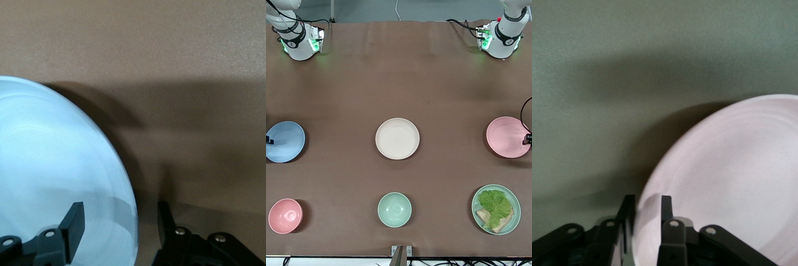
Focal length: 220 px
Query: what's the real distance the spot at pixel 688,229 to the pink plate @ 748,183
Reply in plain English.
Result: That's roughly 8.1 cm.
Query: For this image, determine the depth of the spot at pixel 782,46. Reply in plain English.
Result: 16.5 cm.
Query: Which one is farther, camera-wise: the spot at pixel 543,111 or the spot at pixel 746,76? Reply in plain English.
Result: The spot at pixel 746,76 is further.
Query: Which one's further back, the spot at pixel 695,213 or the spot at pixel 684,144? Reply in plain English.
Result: Farther: the spot at pixel 695,213
